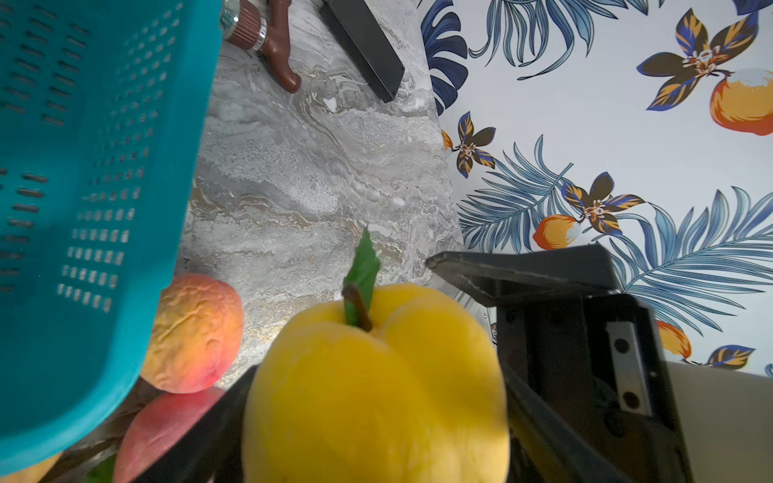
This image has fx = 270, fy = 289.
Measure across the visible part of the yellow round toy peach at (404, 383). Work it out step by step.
Actual size: about 6.5 cm
Opposite edges: (253, 383), (503, 383)
Apparent size = 503 - 253 = 250 px
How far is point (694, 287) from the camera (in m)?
0.465
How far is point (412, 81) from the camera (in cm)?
49.3
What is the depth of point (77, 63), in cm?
17.9
